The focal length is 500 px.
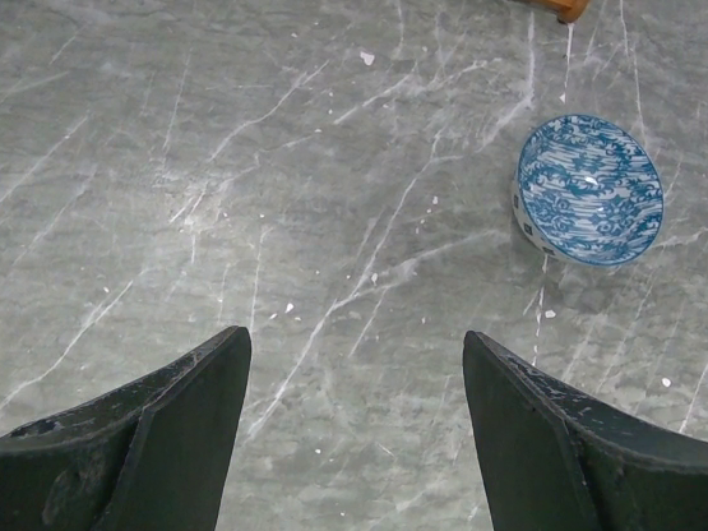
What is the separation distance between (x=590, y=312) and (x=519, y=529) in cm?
34.9

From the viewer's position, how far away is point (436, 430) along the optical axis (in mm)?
356

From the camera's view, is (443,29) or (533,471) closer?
(533,471)

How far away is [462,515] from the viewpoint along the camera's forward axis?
1.130 ft

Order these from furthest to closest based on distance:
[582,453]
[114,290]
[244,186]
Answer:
[244,186]
[114,290]
[582,453]

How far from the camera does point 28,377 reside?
0.32 m

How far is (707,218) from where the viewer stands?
1.452 ft

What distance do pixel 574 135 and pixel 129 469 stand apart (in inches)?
15.69

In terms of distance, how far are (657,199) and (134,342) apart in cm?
39.3

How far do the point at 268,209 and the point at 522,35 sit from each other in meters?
0.29

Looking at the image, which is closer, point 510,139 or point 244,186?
point 244,186

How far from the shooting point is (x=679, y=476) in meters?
0.04

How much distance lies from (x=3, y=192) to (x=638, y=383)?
49.5 cm

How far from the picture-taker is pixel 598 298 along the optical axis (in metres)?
0.40

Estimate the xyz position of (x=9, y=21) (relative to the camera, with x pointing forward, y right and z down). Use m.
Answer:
(0.379, -0.259, -0.183)

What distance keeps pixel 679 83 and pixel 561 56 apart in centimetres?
12.3

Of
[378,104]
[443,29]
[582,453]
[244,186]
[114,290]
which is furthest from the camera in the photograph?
[443,29]

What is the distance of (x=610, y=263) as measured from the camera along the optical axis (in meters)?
0.35

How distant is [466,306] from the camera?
1.258ft

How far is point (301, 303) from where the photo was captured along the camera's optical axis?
363mm

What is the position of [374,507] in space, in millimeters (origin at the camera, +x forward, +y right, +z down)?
(336, 14, 166)

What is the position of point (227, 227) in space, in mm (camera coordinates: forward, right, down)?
(367, -92, -27)
